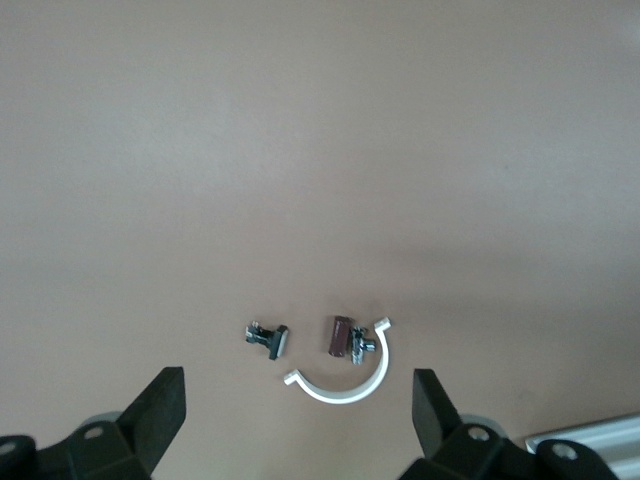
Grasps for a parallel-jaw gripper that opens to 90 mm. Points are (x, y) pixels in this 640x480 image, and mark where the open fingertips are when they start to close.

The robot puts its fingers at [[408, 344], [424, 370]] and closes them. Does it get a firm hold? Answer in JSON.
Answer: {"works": false, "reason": "misses"}

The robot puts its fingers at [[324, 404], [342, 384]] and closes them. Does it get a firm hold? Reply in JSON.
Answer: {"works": true}

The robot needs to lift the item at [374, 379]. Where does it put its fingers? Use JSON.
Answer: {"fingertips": [[353, 375], [369, 400]]}

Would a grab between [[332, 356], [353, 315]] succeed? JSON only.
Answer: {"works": true}

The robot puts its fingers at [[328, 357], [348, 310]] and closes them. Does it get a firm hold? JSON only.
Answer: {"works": true}

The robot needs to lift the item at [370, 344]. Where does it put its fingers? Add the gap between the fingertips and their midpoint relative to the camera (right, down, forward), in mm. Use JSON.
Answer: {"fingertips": [[338, 362], [359, 314]], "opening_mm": 89, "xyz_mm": [42, 156, 641]}

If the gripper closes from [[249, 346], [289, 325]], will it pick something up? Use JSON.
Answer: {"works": true}

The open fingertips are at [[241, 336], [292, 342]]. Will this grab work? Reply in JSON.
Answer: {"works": true}

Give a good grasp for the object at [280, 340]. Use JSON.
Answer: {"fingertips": [[266, 359], [268, 323]]}

